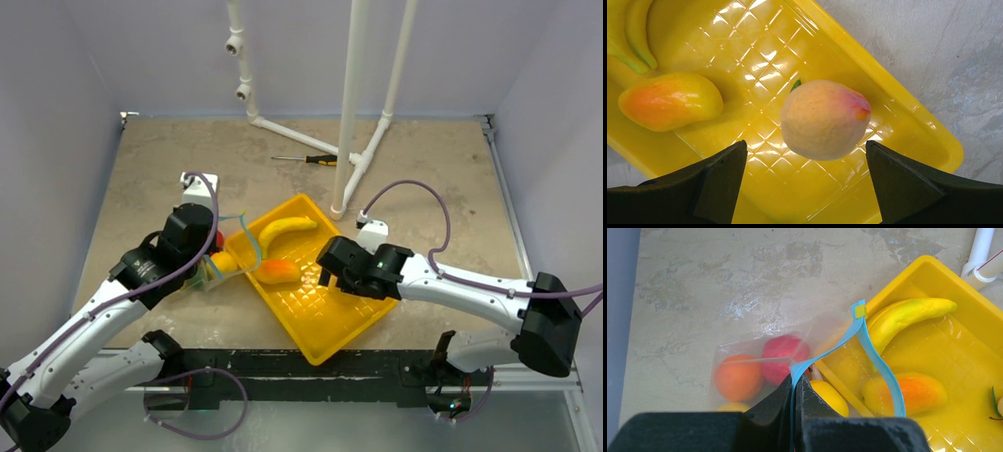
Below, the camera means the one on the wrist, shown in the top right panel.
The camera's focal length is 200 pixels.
Which is nearer to us in this shot, the peach-coloured fruit at (825, 119) or the orange mango at (670, 100)?
A) the orange mango B) the peach-coloured fruit
B
Width of the orange mango at (670, 100) please.
A) 9.7cm B) 5.7cm C) 27.3cm D) 16.2cm
B
Actual length of the orange mango at (670, 100), please.
A) 6.5cm B) 10.7cm
B
